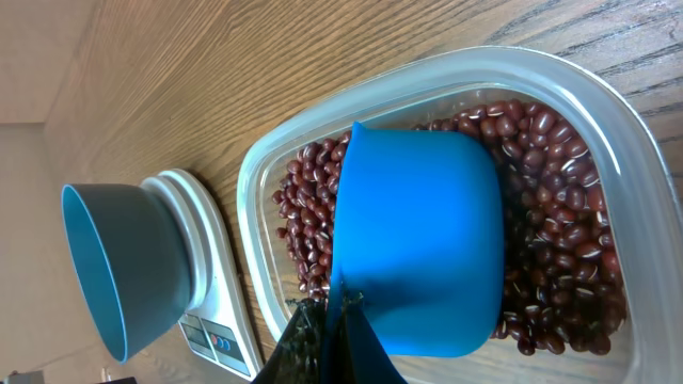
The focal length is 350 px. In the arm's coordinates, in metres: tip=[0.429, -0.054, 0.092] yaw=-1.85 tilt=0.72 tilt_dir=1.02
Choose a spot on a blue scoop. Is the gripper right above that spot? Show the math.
Blue scoop: pixel (418, 250)
Going straight down, the gripper lands at: (362, 300)
Gap right in the image ≈ 0.011 m
Gap up in the image ≈ 0.016 m
Image right, in the arm's axes = (cos(yaw), sin(yaw)) = (cos(-1.85), sin(-1.85)) = (-0.276, -0.961)
Image up, in the arm's axes = (-sin(yaw), cos(yaw)) = (0.961, -0.276)
Move = gap right × image right + gap up × image up = 0.011 × (-0.276, -0.961) + 0.016 × (0.961, -0.276) = (0.012, -0.015) m
Goal = tip + move = (0.429, -0.054) + (0.012, -0.015) = (0.441, -0.069) m
Distance to move = √(0.012² + (-0.015)²) = 0.019 m
Lined up (within 0.02 m)? 0.019 < 0.02, so yes
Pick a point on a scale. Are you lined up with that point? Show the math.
Scale: pixel (215, 321)
Going straight down, the gripper lands at: (362, 300)
Gap right in the image ≈ -0.237 m
Gap up in the image ≈ -0.159 m
Image right, in the arm's axes = (cos(yaw), sin(yaw)) = (cos(-1.85), sin(-1.85)) = (-0.276, -0.961)
Image up, in the arm's axes = (-sin(yaw), cos(yaw)) = (0.961, -0.276)
Move = gap right × image right + gap up × image up = -0.237 × (-0.276, -0.961) + (-0.159) × (0.961, -0.276) = (-0.087, 0.272) m
Goal = tip + move = (0.429, -0.054) + (-0.087, 0.272) = (0.342, 0.218) m
Distance to move = √((-0.087)² + 0.272²) = 0.286 m
Lined up (within 0.02 m)? 0.286 ≥ 0.02, so no
